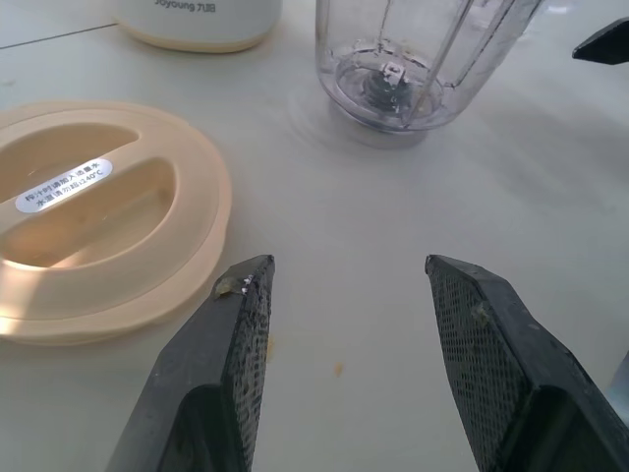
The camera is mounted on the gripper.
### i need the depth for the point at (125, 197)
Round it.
Roughly 0.18 m from the viewpoint.

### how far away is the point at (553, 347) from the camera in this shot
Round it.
Close to 0.06 m.

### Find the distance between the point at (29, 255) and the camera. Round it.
Depth: 0.15 m.

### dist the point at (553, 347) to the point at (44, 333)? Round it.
About 0.16 m, straight-line.

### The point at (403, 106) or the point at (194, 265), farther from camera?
Probably the point at (403, 106).

